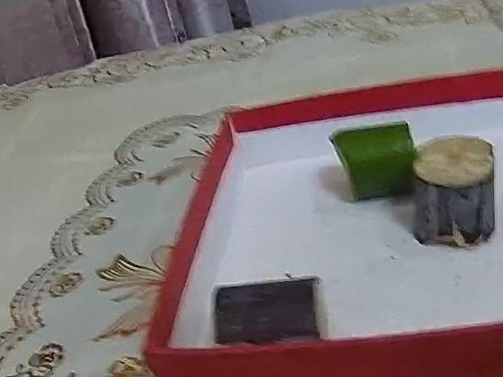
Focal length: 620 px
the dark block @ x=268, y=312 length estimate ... 32 millimetres
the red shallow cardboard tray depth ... 174 millimetres
